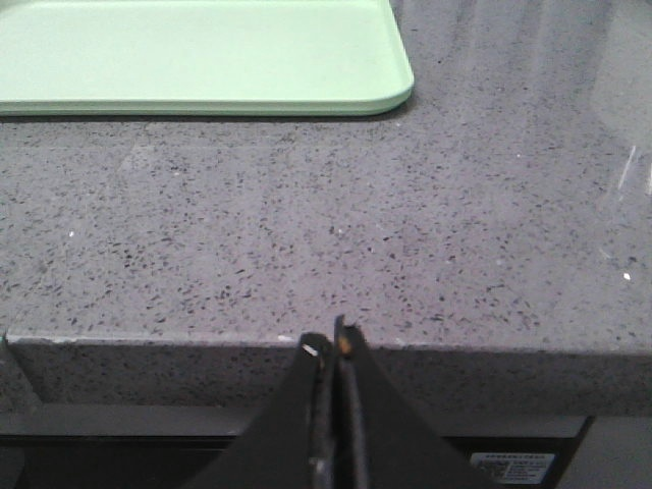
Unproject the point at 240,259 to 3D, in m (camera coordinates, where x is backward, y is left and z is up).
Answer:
(-0.203, 0.033, -0.011)

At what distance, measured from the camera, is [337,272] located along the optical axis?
0.195 m

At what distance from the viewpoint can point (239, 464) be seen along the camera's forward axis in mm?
66

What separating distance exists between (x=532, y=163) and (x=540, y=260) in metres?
0.078

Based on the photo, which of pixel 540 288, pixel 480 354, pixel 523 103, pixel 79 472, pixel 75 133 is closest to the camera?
pixel 480 354

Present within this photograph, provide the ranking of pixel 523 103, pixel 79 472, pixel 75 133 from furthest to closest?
pixel 523 103
pixel 75 133
pixel 79 472

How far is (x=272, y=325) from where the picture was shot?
0.175m

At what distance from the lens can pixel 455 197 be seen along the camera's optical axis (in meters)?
0.235

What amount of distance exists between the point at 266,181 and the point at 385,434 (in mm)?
187

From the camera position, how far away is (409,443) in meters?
0.070

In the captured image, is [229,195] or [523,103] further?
[523,103]

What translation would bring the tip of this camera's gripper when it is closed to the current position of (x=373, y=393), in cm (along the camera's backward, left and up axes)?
(3.2, -0.6, 0.5)

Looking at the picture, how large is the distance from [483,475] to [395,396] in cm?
2.2

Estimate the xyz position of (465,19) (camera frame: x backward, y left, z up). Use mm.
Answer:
(-460, -130, 194)

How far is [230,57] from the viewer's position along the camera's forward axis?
373 mm

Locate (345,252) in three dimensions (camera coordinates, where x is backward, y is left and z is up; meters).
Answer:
(-0.205, -0.010, -0.008)

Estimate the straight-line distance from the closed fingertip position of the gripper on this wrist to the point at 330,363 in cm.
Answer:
2.2

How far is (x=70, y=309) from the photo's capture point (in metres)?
0.182

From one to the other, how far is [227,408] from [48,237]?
10.7cm

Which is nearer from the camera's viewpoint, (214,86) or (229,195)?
(229,195)

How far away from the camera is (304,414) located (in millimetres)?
79

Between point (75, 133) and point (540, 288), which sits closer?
point (540, 288)

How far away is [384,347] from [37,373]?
12.2 cm

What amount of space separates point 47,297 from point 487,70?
0.313 m

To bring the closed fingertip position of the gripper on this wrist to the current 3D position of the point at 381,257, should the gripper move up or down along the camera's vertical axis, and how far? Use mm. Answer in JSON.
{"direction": "up", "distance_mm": 22}

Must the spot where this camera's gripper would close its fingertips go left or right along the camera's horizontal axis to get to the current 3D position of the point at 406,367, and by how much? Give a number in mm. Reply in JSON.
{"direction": "right", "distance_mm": 26}

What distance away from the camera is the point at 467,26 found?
17.45 inches
